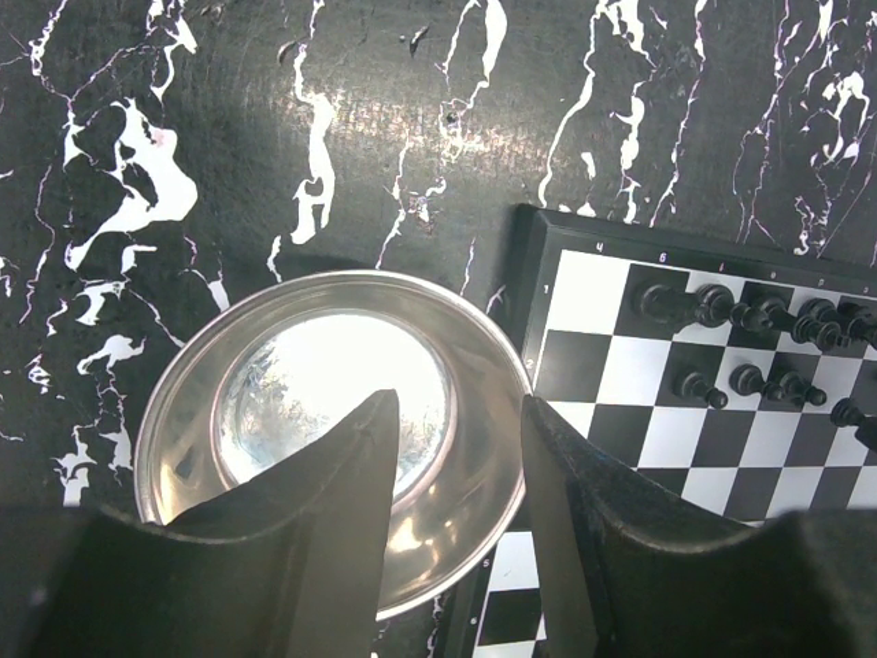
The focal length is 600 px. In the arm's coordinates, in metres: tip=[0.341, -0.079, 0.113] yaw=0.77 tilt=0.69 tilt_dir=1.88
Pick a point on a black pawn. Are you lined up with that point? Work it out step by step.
Black pawn: at (748, 383)
Going straight down, the gripper lands at: (381, 323)
Offset right in the picture ~ 0.172 m
Offset up in the picture ~ -0.039 m
Picture right, in the arm's axes = (cos(yaw), sin(yaw)) = (cos(0.77), sin(0.77)) = (0.718, 0.696)
Picture up, in the arm's axes = (-sin(yaw), cos(yaw)) = (-0.696, 0.718)
Move = offset right * picture right + offset up * picture up = 0.172 * (0.718, 0.696) + (-0.039) * (-0.696, 0.718) = (0.151, 0.092) m
Goal = tip + move = (0.341, -0.079) + (0.151, 0.092) = (0.492, 0.013) m
Distance to move = sqrt(0.151**2 + 0.092**2) = 0.177 m
Lined up (within 0.02 m)? 0.177 >= 0.02, so no
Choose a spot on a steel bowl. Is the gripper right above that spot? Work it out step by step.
Steel bowl: at (341, 335)
Going straight down, the gripper lands at: (381, 323)
Offset right in the picture ~ -0.014 m
Offset up in the picture ~ -0.004 m
Picture right, in the arm's axes = (cos(yaw), sin(yaw)) = (cos(0.77), sin(0.77)) = (0.718, 0.696)
Picture up, in the arm's axes = (-sin(yaw), cos(yaw)) = (-0.696, 0.718)
Move = offset right * picture right + offset up * picture up = -0.014 * (0.718, 0.696) + (-0.004) * (-0.696, 0.718) = (-0.007, -0.013) m
Goal = tip + move = (0.341, -0.079) + (-0.007, -0.013) = (0.334, -0.092) m
Distance to move = sqrt((-0.007)**2 + (-0.013)**2) = 0.015 m
Lined up (within 0.02 m)? 0.015 < 0.02, so yes
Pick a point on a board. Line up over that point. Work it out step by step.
Board: at (752, 458)
Going straight down, the gripper lands at: (381, 323)
Offset right in the picture ~ 0.190 m
Offset up in the picture ~ -0.085 m
Picture right, in the arm's axes = (cos(yaw), sin(yaw)) = (cos(0.77), sin(0.77)) = (0.718, 0.696)
Picture up, in the arm's axes = (-sin(yaw), cos(yaw)) = (-0.696, 0.718)
Move = offset right * picture right + offset up * picture up = 0.190 * (0.718, 0.696) + (-0.085) * (-0.696, 0.718) = (0.196, 0.071) m
Goal = tip + move = (0.341, -0.079) + (0.196, 0.071) = (0.537, -0.008) m
Distance to move = sqrt(0.196**2 + 0.071**2) = 0.208 m
Already lined up (within 0.02 m)? 0.208 >= 0.02, so no
